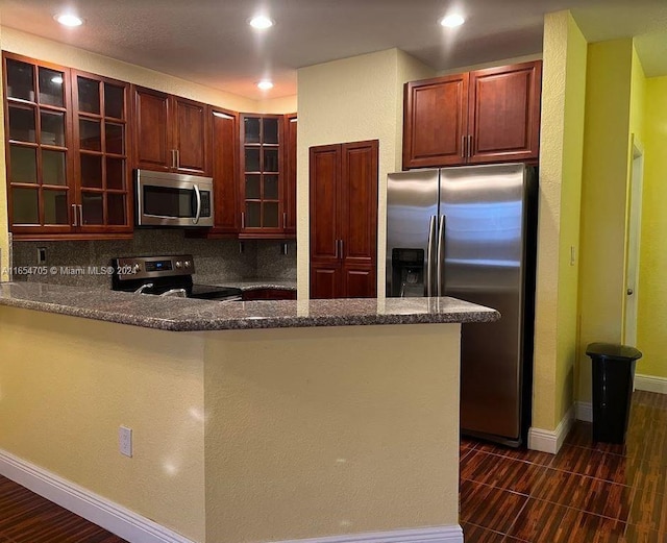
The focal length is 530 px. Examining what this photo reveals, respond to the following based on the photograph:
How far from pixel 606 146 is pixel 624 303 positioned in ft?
3.68

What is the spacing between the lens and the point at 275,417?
6.26ft

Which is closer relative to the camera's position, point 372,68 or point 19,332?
point 19,332

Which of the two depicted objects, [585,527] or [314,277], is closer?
[585,527]

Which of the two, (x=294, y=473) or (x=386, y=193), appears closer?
(x=294, y=473)

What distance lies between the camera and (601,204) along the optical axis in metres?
3.60

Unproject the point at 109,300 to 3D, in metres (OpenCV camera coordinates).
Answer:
(-0.90, 0.12, 2.15)

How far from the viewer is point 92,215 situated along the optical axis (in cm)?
360

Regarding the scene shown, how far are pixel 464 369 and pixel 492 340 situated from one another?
265 mm

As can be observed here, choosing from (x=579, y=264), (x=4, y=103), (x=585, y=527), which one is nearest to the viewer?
(x=585, y=527)

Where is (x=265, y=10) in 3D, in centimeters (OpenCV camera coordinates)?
(-38, -146, 299)

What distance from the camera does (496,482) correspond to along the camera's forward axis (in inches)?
109

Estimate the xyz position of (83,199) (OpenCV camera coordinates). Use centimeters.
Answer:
(-167, -48, 356)

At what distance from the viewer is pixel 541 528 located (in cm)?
231

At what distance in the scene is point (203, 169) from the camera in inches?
170

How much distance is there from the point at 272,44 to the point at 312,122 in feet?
2.21

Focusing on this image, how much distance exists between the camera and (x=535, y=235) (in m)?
3.23

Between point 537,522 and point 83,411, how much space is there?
204 cm

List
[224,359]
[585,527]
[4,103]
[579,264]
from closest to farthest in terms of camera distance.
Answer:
[224,359] → [585,527] → [4,103] → [579,264]

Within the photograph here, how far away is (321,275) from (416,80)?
1.55m

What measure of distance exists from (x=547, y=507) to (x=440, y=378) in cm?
105

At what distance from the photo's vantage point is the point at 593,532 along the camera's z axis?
228 centimetres

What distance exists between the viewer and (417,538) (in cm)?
200
